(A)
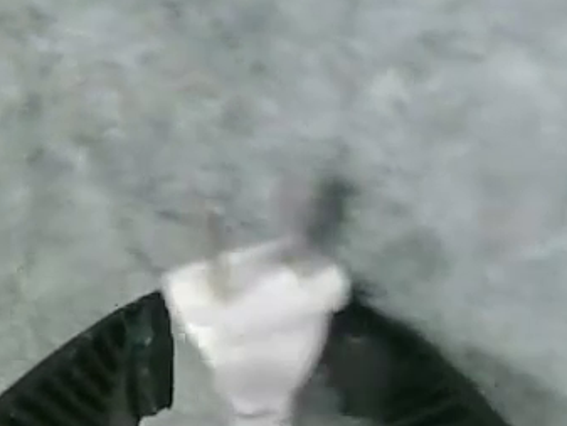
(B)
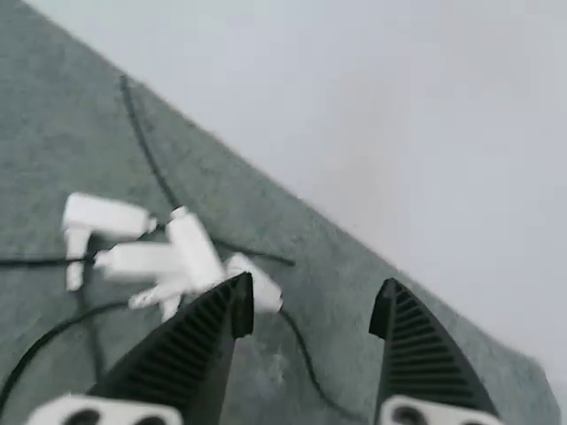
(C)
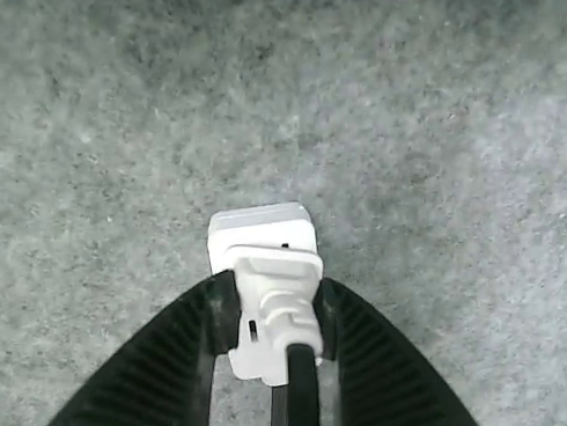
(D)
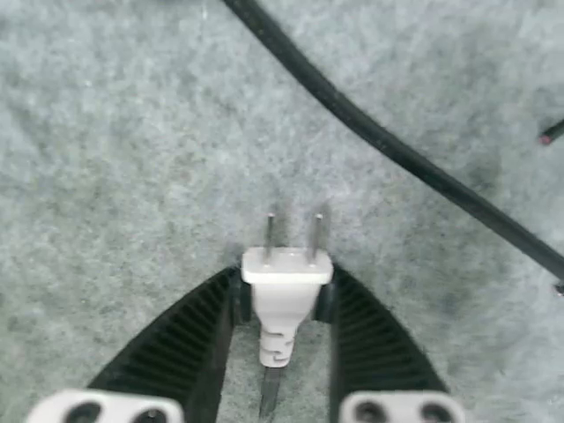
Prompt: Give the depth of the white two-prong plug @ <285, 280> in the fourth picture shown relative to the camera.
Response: 109 mm

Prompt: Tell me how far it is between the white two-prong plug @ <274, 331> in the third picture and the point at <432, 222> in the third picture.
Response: 64 mm

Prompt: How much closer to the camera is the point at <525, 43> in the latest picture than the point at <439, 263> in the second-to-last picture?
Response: 55 mm

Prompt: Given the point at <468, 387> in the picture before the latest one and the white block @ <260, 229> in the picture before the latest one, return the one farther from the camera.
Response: the point at <468, 387> in the picture before the latest one

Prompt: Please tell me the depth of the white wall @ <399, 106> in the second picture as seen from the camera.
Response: 305 mm

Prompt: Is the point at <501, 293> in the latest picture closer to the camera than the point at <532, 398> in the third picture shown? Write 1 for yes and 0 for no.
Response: 1

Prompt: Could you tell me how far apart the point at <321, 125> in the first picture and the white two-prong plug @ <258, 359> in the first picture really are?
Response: 37 mm

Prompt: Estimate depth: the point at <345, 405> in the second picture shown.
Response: 349 mm

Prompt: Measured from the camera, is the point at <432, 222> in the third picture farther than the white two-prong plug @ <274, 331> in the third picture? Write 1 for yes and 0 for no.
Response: 1

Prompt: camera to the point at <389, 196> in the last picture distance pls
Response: 115 mm

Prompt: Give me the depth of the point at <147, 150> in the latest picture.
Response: 104 mm

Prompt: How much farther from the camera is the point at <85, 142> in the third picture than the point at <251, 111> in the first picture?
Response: 30 mm

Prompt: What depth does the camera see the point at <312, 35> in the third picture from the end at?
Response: 283 mm

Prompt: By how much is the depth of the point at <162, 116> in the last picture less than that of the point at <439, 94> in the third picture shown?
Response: 33 mm

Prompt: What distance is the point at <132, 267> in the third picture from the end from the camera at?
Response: 266 mm

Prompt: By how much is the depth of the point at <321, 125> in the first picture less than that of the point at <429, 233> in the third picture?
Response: 44 mm

